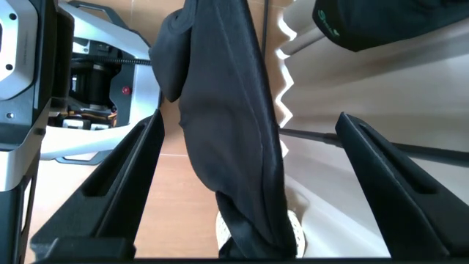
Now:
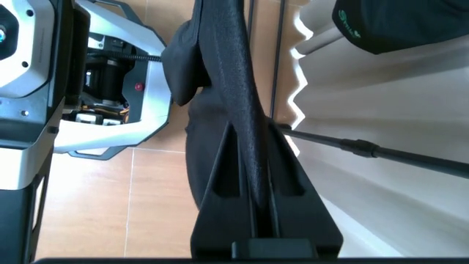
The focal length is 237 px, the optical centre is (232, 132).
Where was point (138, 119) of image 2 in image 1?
[127, 123]
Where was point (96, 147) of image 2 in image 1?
[84, 152]
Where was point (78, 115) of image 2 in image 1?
[64, 121]
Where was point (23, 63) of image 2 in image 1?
[7, 66]
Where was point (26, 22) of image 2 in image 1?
[9, 25]
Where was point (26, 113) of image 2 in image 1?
[11, 115]
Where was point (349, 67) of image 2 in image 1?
[331, 65]
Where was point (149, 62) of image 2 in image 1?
[136, 66]
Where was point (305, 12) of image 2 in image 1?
[289, 13]
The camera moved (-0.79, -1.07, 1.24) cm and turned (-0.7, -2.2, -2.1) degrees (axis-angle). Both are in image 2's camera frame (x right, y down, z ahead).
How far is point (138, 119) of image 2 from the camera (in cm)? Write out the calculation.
Same point in image 1: (127, 123)
Lens distortion: small
With the camera's turn undone = (127, 123) rotated by (0.7, 2.2, 2.1) degrees = (138, 117)
Disparity in y = 117 - 119 = -2 px, too small to triangulate
Depth ≈ 90.8 cm
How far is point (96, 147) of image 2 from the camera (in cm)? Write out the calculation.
Same point in image 1: (84, 152)
Lens distortion: small
With the camera's turn undone = (84, 152) rotated by (0.7, 2.2, 2.1) degrees = (96, 144)
Disparity in y = 144 - 147 = -3 px, too small to triangulate
Depth ≈ 91.7 cm
